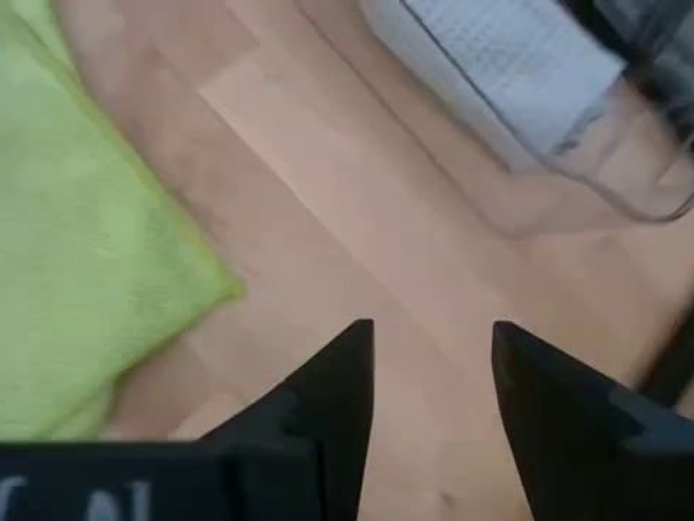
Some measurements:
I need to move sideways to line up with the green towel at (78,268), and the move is 16.5cm to the left.
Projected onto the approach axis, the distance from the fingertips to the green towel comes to 11.4cm.
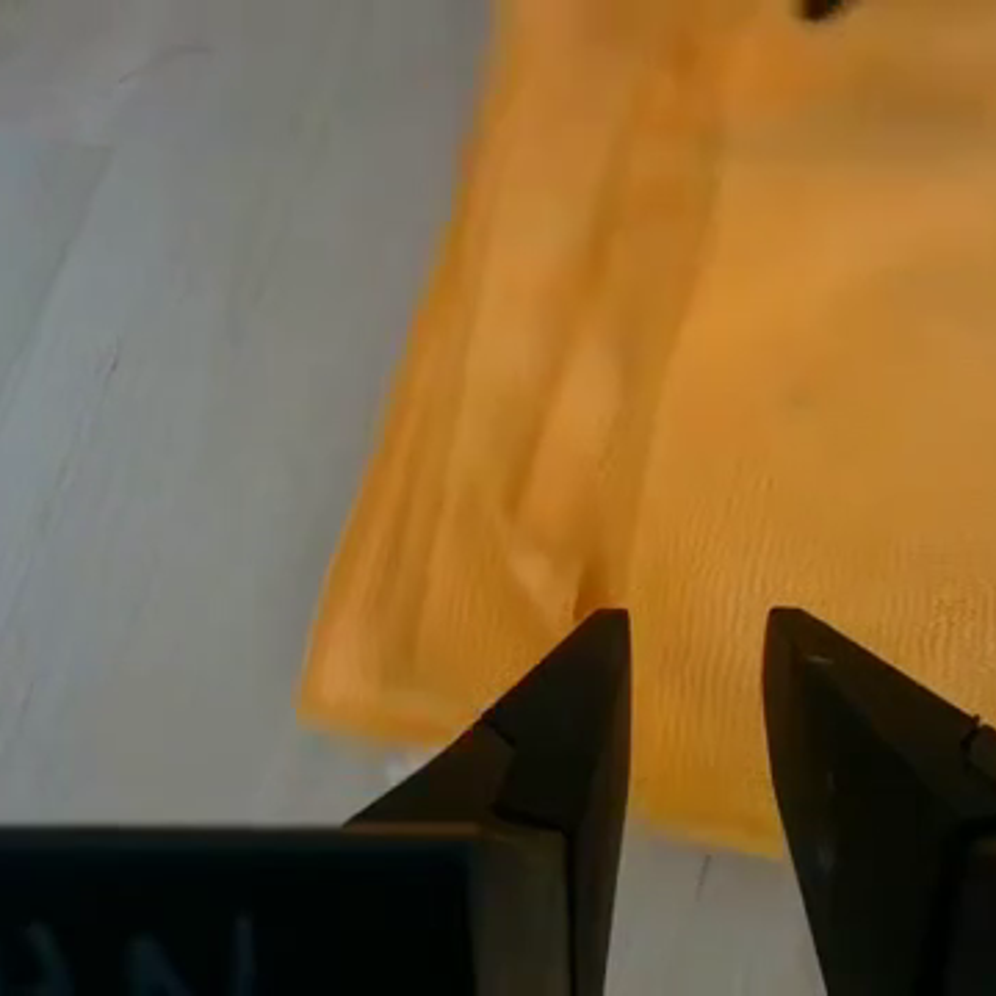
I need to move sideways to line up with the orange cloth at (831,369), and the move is 3.4cm to the right.
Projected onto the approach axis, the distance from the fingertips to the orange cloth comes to 8.4cm.
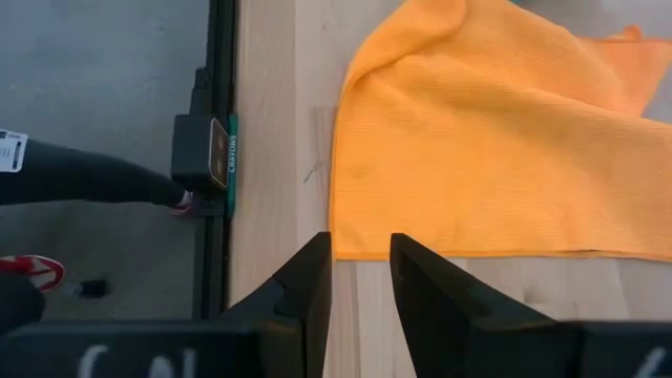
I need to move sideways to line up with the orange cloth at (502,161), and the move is 14.1cm to the right.
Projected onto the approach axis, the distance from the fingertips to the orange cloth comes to 20.5cm.
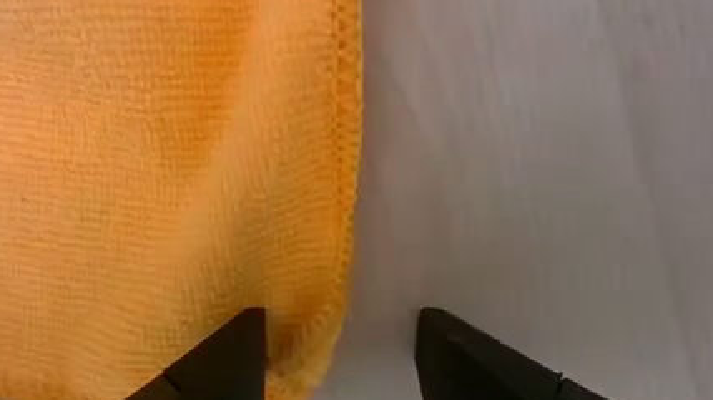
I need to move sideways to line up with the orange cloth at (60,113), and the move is 5.6cm to the left.
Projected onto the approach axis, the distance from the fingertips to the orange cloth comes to 1.3cm.
